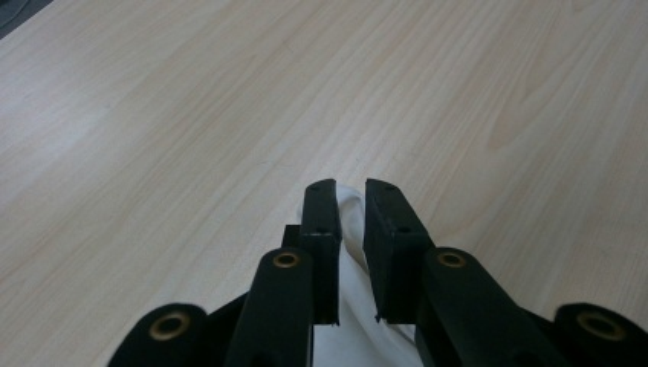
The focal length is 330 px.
Order the point at <417, 259> and the point at <291, 95> by distance to the camera: which is closest? The point at <417, 259>.
Order the point at <619, 168> and the point at <150, 17> by distance to the camera: which is closest? The point at <619, 168>.
How far back from the lens is the point at <613, 220>? Approximately 0.192 metres.
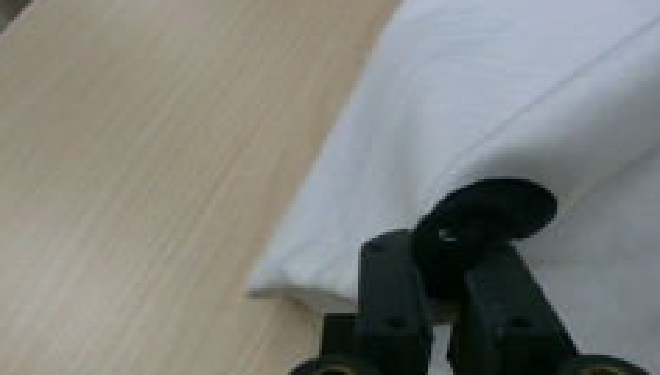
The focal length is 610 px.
Order the point at <227, 113> and the point at <48, 345> by distance to the camera: which is closest? The point at <48, 345>.
Order the point at <267, 124> and the point at <549, 135> by distance to the camera: which is closest? The point at <549, 135>.
How far back from the lens is the point at <264, 225>? Approximately 0.259 metres.
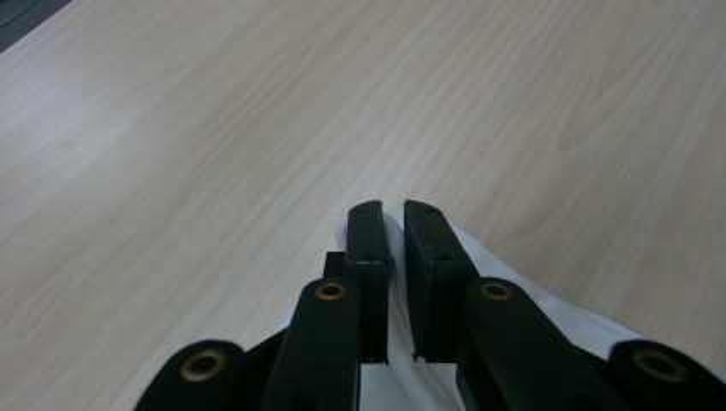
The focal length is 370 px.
Order the point at <163, 96> and the point at <124, 293> by distance to the camera: which is closest? The point at <124, 293>.
Order the point at <723, 303> and the point at <666, 166> by distance to the camera: which is closest? The point at <723, 303>.
How far back from the lens is the point at <485, 261>? Approximately 0.197 metres.
